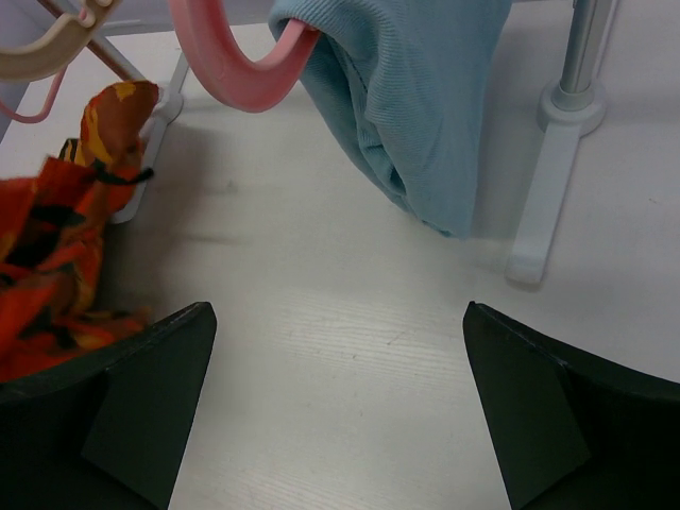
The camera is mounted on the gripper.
The point at (446,454) is further than the point at (342,27) by how much in mm? Number only.
196
The point at (242,409) is further than the point at (145,377) by how much in mm? Number only.
316
The point at (100,101) is further than the point at (481,458) by how much in mm? Number only.
128
Distance of the point at (28,488) from the lens in mm? Number only.
65
how far is the point at (481,458) from the point at (342,27) in real life
Report lengths in mm. Number only.
334
